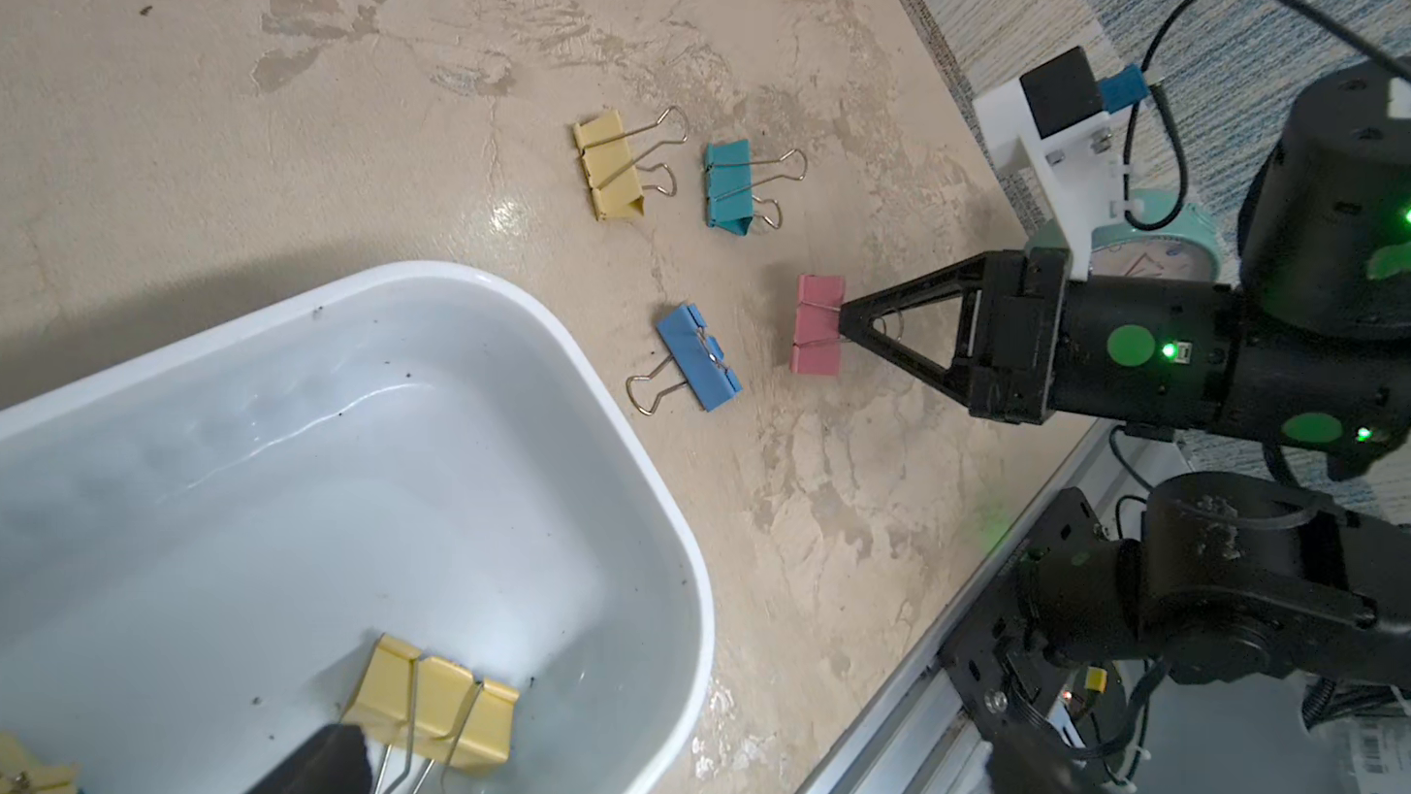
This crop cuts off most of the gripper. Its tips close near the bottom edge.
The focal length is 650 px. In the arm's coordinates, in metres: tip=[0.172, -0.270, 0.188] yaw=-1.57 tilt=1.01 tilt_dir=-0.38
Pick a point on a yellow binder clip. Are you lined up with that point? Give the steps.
Yellow binder clip: pixel (440, 710)
Spot straight below the gripper: (453, 730)
Error right in the picture ≈ -0.004 m
Error up in the picture ≈ 0.005 m
Picture right, in the arm's axes = (cos(yaw), sin(yaw)) = (cos(-1.57), sin(-1.57)) = (0.001, -1.000)
Picture up, in the arm's axes = (-sin(yaw), cos(yaw)) = (1.000, 0.001)
Move = error right × picture right + error up × picture up = -0.004 × (0.001, -1.000) + 0.005 × (1.000, 0.001) = (0.005, 0.004) m
Goal = tip + move = (0.172, -0.270) + (0.005, 0.004) = (0.177, -0.266) m
Length of the move = √(0.005² + 0.004²) = 0.006 m
Lined up (within 0.02 m)? 0.006 < 0.02, so yes
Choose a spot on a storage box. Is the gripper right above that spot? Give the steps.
Storage box: pixel (239, 479)
Spot straight below the gripper: (453, 730)
Error right in the picture ≈ -0.075 m
Error up in the picture ≈ 0.069 m
Picture right, in the arm's axes = (cos(yaw), sin(yaw)) = (cos(-1.57), sin(-1.57)) = (0.001, -1.000)
Picture up, in the arm's axes = (-sin(yaw), cos(yaw)) = (1.000, 0.001)
Move = error right × picture right + error up × picture up = -0.075 × (0.001, -1.000) + 0.069 × (1.000, 0.001) = (0.069, 0.075) m
Goal = tip + move = (0.172, -0.270) + (0.069, 0.075) = (0.241, -0.195) m
Length of the move = √(0.069² + 0.075²) = 0.102 m
Lined up (within 0.02 m)? 0.102 ≥ 0.02, so no
